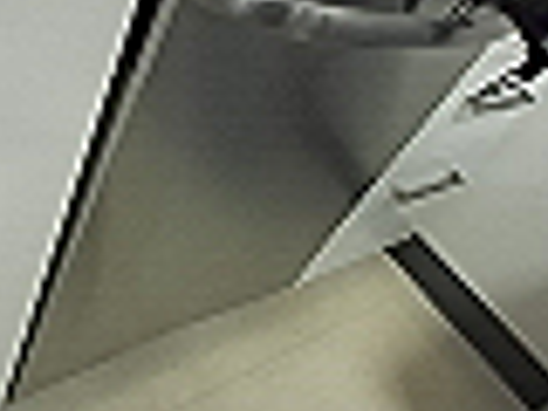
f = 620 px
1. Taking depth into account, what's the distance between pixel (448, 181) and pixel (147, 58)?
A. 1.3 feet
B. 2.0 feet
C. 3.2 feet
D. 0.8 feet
C
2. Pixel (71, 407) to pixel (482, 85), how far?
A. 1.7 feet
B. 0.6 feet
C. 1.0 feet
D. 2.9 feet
D
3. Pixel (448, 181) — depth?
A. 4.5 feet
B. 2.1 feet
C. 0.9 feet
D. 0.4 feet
A
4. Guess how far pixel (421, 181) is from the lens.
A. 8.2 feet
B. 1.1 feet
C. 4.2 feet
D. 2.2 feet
C
